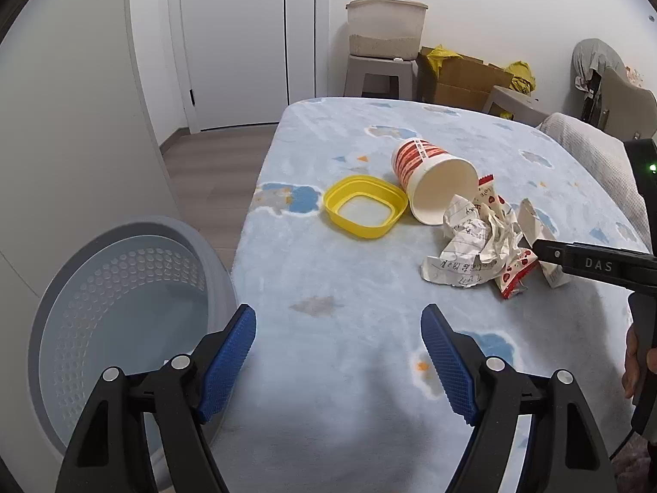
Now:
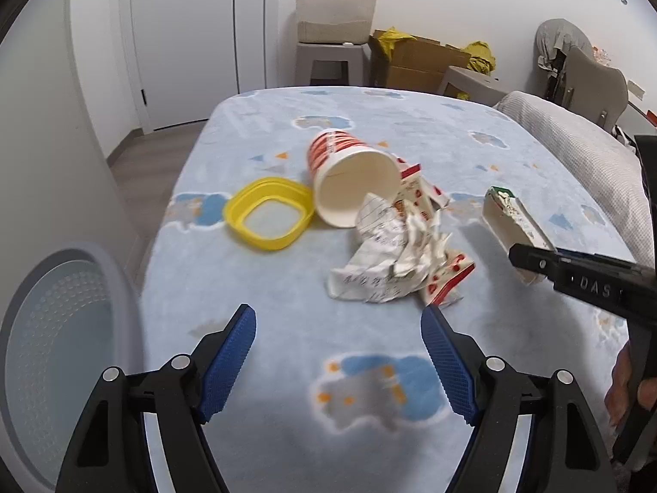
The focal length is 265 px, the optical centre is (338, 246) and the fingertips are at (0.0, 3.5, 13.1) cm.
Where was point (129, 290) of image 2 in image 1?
[220, 265]
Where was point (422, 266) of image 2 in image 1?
[503, 255]
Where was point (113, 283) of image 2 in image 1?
[206, 256]
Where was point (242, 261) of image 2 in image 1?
[341, 246]
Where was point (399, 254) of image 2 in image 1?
[483, 246]
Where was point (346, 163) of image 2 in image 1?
[439, 167]
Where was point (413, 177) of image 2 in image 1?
[487, 185]
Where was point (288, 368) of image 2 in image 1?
[391, 340]
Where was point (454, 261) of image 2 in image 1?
[523, 256]
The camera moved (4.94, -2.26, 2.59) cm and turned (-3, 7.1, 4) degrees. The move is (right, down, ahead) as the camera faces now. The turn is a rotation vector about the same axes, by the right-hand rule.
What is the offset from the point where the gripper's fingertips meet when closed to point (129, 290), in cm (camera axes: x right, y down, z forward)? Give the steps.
Match in image 1: (220, 265)
Lens distortion: too large to triangulate
Depth by eye ≈ 15.6 cm
Right of the camera ≈ -16.2 cm
Down from the camera ≈ 3.4 cm
Offset = (right, down, depth) - fingertips = (-16.2, 3.4, 15.6) - (0.0, 3.5, 13.1) = (-16.2, -0.1, 2.5) cm
Between the fingers? no
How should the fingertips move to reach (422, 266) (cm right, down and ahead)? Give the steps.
Match in image 1: (503, 255)
Lens distortion: too large to triangulate
Depth by eye ≈ 15.9 cm
Right of the camera ≈ 5.2 cm
Down from the camera ≈ 1.3 cm
Offset = (right, down, depth) - fingertips = (5.2, 1.3, 15.9) - (0.0, 3.5, 13.1) = (5.2, -2.2, 2.8) cm
Between the fingers? no
